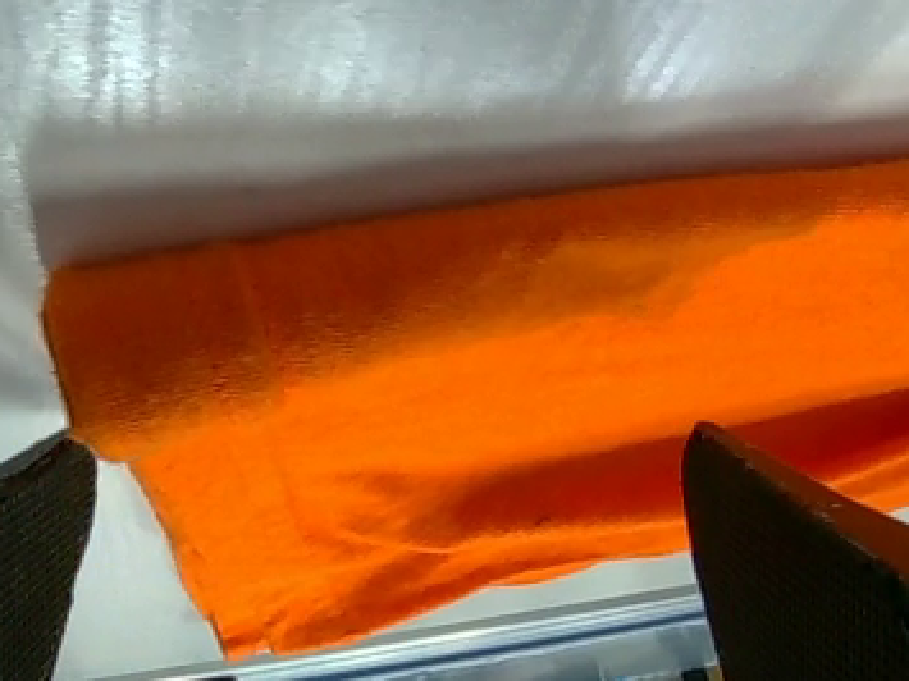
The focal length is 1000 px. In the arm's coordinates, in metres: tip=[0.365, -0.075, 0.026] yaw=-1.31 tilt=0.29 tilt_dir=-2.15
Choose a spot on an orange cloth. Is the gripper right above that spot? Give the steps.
Orange cloth: at (382, 418)
Spot straight below the gripper: (370, 382)
Offset right in the image ≈ 0.001 m
Offset up in the image ≈ -0.018 m
Image right, in the arm's axes = (cos(yaw), sin(yaw)) = (cos(-1.31), sin(-1.31)) = (0.258, -0.966)
Image up, in the arm's axes = (-sin(yaw), cos(yaw)) = (0.966, 0.258)
Move = offset right × image right + offset up × image up = 0.001 × (0.258, -0.966) + (-0.018) × (0.966, 0.258) = (-0.017, -0.006) m
Target = tip + move = (0.365, -0.075) + (-0.017, -0.006) = (0.348, -0.081) m
Length of the move = √((-0.017)² + (-0.006)²) = 0.018 m
Lined up (within 0.02 m)? 0.018 < 0.02, so yes
